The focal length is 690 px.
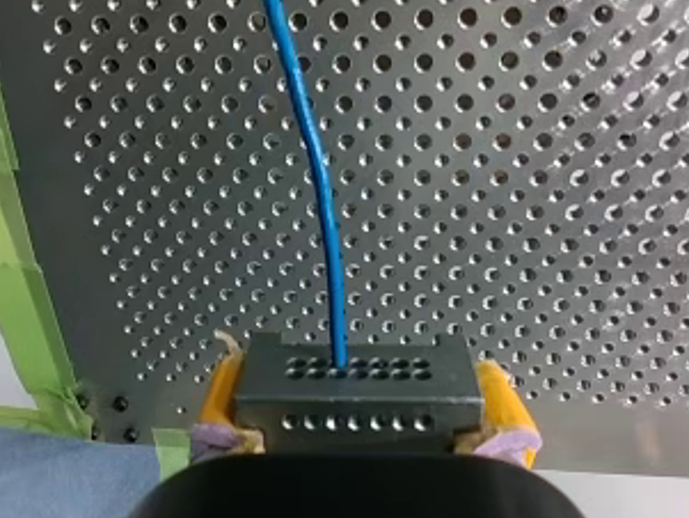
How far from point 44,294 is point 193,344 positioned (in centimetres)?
10.0

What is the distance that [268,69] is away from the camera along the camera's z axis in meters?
0.352

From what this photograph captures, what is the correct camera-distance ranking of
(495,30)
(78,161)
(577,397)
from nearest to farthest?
(495,30), (78,161), (577,397)

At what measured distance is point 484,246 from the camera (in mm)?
387

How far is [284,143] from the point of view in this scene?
36.9 centimetres

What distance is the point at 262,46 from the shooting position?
0.344 m

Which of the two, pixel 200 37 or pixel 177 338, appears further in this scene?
pixel 177 338

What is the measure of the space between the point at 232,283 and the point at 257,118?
4.27 inches

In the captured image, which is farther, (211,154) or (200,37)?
(211,154)

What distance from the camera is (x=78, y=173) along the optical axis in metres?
0.396

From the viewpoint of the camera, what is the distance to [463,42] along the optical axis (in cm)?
33.1

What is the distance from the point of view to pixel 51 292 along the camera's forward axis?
1.458ft

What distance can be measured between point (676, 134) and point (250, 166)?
219 mm

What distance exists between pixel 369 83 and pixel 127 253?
182 mm

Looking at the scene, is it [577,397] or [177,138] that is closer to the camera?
[177,138]

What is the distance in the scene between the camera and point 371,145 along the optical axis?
1.194ft

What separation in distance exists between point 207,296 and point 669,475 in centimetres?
32.9

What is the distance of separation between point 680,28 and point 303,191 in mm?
199

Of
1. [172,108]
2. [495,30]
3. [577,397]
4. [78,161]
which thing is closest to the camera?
[495,30]

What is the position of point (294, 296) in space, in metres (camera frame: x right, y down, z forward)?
(-0.031, 0.023, 0.424)

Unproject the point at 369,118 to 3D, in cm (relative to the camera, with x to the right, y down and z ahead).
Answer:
(1.3, -7.2, 35.6)

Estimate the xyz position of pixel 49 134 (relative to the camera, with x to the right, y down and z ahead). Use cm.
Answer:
(-16.3, -6.9, 38.5)

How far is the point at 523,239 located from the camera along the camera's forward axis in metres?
0.381
